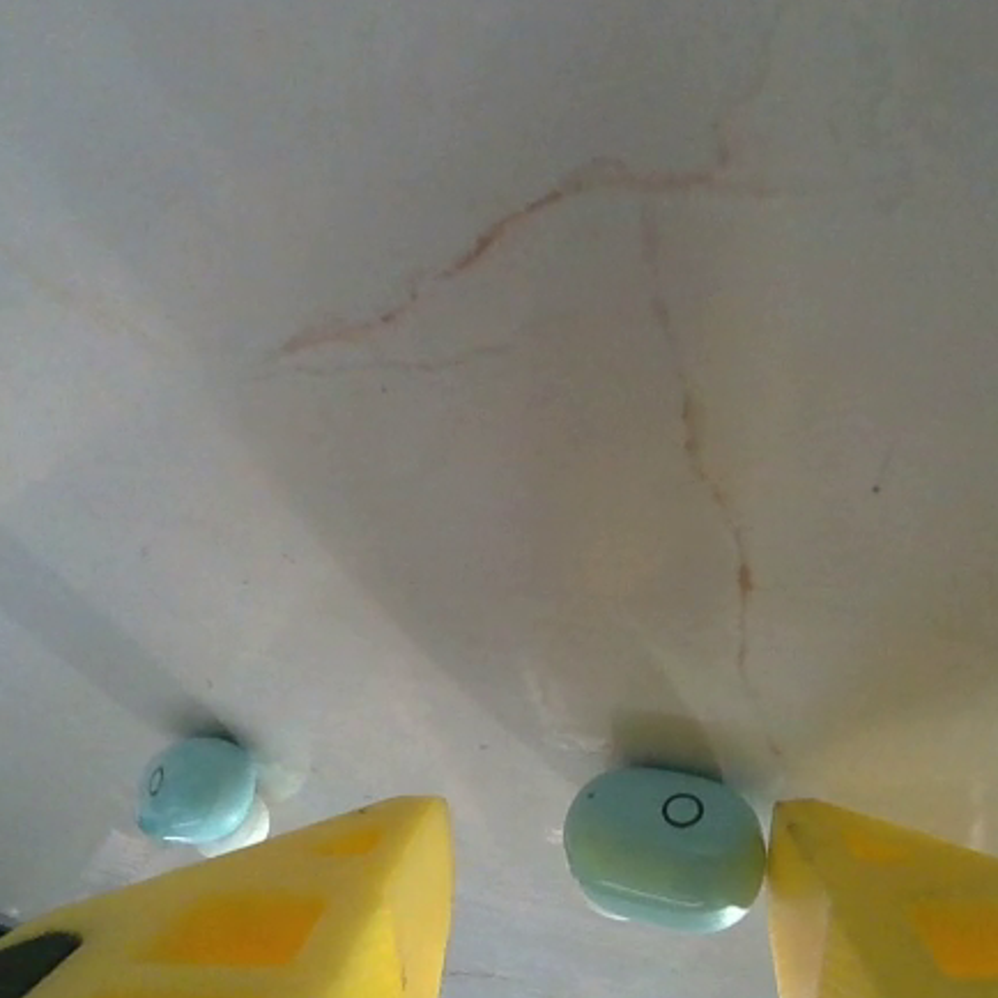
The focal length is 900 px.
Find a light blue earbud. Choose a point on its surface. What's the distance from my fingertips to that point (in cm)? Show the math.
Where the fingertips would meet: at (610, 841), depth ≈ 9.4 cm
Light blue earbud: at (663, 842), depth ≈ 9.2 cm
Ahead = object depth − fingertip depth = 9.2 − 9.4 = -0.2 cm
Right of the fingertips ≈ 0.5 cm
Down from the fingertips ≈ 0.0 cm
Distance = √(ahead² + right² + down²) = √((-0.2)² + 0.5² + 0.0²) = 0.5 cm
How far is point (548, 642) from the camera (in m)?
0.09
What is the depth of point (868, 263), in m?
0.06
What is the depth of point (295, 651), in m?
0.11
